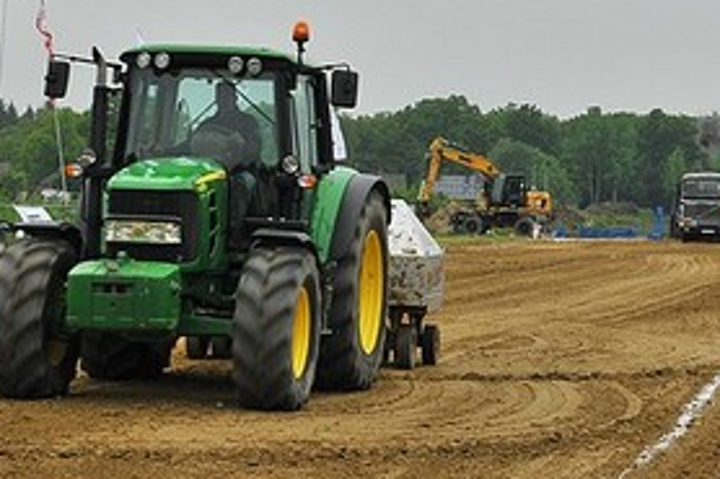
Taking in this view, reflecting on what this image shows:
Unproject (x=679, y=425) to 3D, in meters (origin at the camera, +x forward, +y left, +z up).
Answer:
(13.43, -2.34, -1.36)

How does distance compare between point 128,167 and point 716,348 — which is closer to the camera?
point 128,167

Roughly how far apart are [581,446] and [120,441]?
3057 millimetres

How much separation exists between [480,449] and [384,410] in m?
1.90

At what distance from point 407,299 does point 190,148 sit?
3432 mm

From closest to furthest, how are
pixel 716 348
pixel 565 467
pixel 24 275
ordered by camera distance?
1. pixel 565 467
2. pixel 24 275
3. pixel 716 348

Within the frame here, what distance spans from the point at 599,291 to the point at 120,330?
1976 centimetres

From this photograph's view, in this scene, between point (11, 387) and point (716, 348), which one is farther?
point (716, 348)

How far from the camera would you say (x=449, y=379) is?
53.2 ft

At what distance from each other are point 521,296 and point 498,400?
1503cm

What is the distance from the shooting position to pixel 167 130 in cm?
1396

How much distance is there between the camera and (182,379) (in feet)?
50.6

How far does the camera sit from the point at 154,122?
14.0 meters

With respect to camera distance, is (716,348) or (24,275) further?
(716,348)

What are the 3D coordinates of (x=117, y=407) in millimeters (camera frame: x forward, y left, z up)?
(13208, 1734, -1201)

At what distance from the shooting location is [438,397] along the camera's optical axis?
1474cm

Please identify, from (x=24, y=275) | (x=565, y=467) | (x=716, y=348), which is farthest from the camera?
(x=716, y=348)

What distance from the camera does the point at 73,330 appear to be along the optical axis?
1343 centimetres

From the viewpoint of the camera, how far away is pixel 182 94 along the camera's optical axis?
14.0m

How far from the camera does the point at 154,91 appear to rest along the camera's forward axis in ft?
45.9

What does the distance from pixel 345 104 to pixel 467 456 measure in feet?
12.3

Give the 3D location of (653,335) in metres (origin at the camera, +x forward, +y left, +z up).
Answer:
(22.35, -3.59, -1.16)

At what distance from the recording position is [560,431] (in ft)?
42.5
